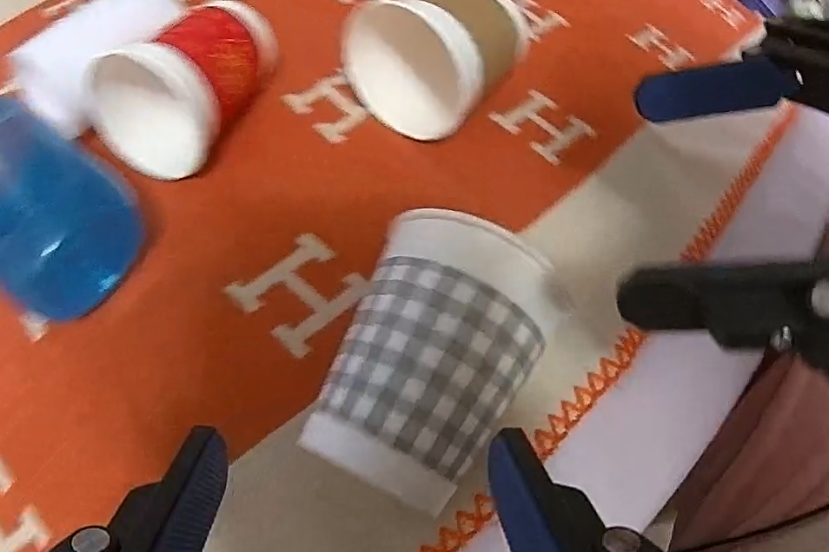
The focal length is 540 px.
Q: Sweeping upward from the bottom border of the picture, would the red paper cup at (163, 96) be reached before the grey-and-white checked paper cup at (458, 312)?
A: no
Q: Which one, the grey-and-white checked paper cup at (458, 312) or the red paper cup at (163, 96), is not the leftmost of the two?
A: the grey-and-white checked paper cup
Q: Which would survive longer if the image were gradually cropped from the left: the grey-and-white checked paper cup at (458, 312) or the red paper cup at (163, 96)?
A: the grey-and-white checked paper cup
